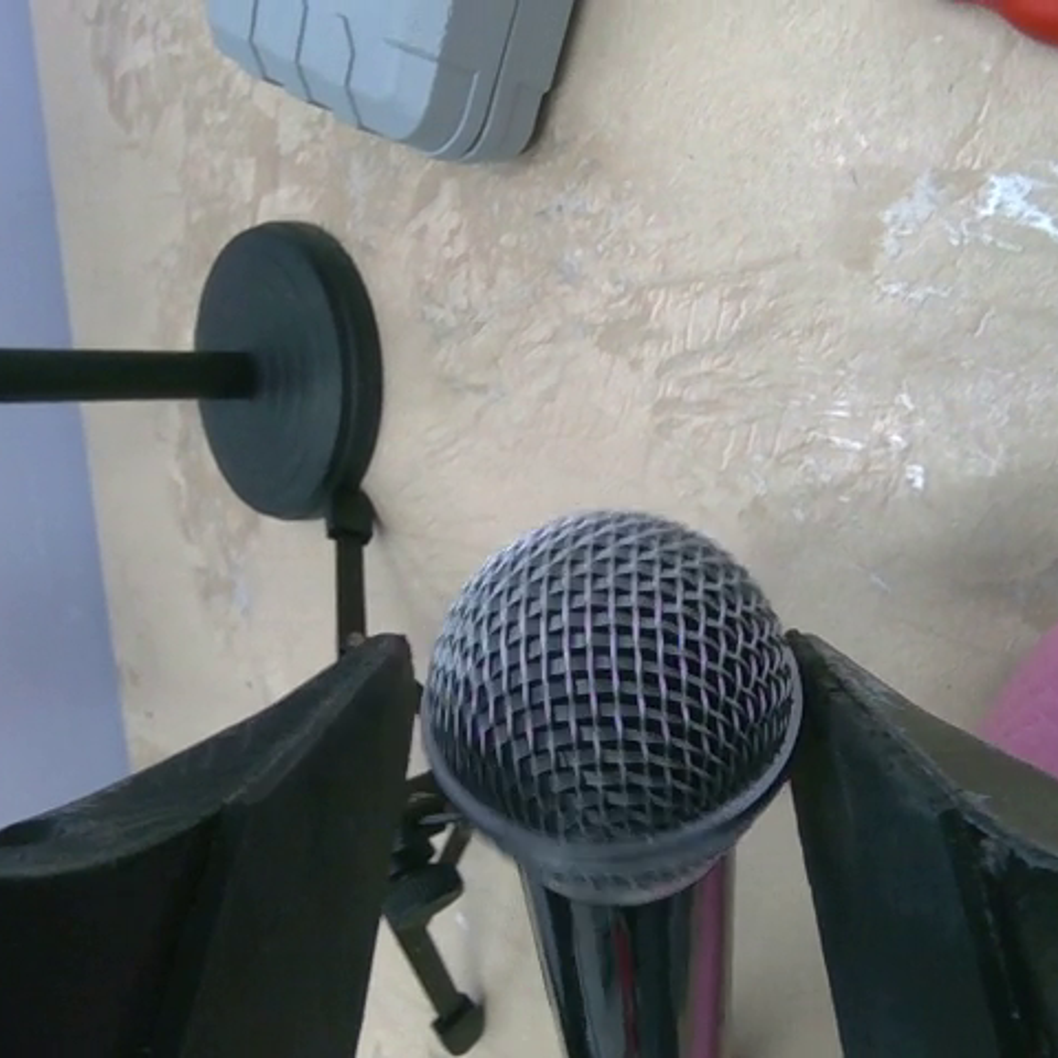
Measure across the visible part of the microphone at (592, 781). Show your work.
Real size ≈ 4.1 cm
Edge pixels: (426, 743), (753, 819)
Size in the image = √((753 − 426)² + (819 − 743)²) = 336 px
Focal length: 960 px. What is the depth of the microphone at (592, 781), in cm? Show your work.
Distance from the camera = focal length × real size / size in the image = 960 × 4.1 / 336 = 11.7 cm
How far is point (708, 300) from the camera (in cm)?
23.4
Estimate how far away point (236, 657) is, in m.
0.424
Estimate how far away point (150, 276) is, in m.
0.434
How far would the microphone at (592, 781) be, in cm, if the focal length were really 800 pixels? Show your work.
Distance from the camera = focal length × real size / size in the image = 800 × 4.1 / 336 = 9.8 cm
